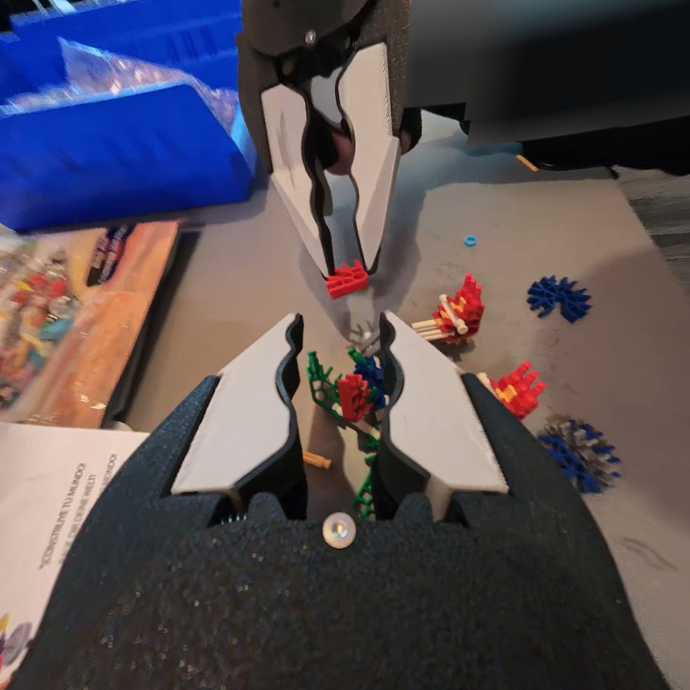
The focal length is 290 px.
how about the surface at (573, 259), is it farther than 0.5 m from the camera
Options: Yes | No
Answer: No
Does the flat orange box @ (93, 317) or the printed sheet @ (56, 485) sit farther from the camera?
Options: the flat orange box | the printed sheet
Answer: the flat orange box
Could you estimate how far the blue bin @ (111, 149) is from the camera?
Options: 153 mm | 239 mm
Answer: 239 mm
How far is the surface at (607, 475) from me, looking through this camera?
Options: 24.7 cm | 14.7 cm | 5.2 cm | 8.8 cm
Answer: 14.7 cm
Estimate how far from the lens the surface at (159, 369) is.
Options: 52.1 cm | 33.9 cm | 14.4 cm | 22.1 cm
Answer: 22.1 cm
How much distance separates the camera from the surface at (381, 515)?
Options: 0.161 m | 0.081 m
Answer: 0.161 m
